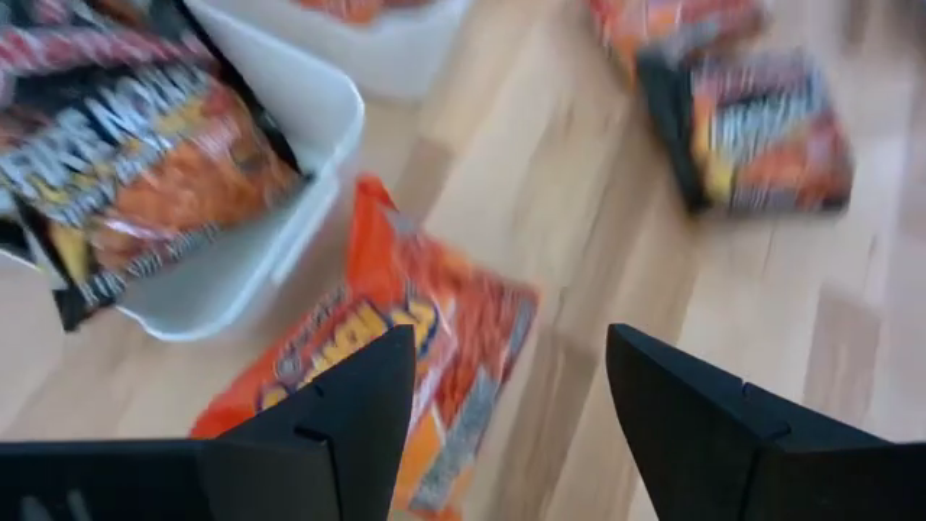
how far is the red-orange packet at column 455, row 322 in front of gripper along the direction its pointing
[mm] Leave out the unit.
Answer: 109
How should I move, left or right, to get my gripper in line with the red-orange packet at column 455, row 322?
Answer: left
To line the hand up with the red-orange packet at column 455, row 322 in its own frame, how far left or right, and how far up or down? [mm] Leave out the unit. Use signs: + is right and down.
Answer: [-17, 49]
